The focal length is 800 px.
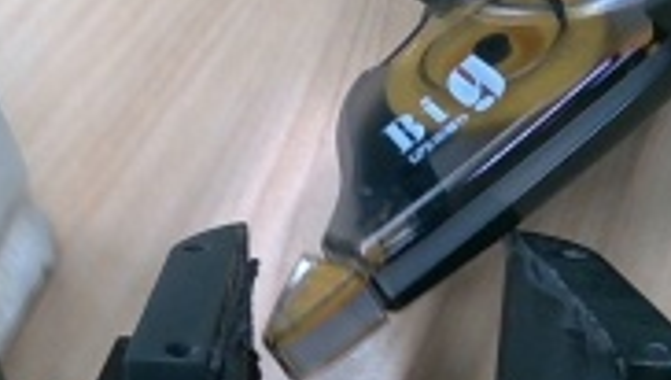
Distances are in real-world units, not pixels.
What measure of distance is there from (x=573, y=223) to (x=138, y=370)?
3.27 inches

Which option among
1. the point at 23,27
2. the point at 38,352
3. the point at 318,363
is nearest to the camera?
the point at 318,363

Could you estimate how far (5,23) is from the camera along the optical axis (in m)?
0.197

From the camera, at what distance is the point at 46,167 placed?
16.1 centimetres

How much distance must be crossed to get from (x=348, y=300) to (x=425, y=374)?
0.097 feet

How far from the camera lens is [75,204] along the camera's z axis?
0.502 feet

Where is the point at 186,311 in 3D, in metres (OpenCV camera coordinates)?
(-0.015, 0.012, 0.078)

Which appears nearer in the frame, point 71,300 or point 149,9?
point 71,300

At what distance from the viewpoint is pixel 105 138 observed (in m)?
0.164

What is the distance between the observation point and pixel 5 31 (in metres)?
0.194

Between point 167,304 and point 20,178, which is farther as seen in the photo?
point 20,178

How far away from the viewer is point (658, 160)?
5.32 inches

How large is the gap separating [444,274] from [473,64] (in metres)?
0.032

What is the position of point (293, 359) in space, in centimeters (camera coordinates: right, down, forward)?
(-0.5, 2.0, 9.2)

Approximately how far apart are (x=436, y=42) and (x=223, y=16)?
74 millimetres

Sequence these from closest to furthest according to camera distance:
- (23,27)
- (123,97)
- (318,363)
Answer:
(318,363), (123,97), (23,27)

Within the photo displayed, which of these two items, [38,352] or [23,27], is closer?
[38,352]

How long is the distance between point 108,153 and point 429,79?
0.075 metres

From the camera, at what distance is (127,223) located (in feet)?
0.484

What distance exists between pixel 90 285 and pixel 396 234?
6.7 cm

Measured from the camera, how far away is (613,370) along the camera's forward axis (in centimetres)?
6.7

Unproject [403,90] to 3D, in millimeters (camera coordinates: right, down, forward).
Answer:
(9, -14, 115)

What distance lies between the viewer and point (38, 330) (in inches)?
5.33
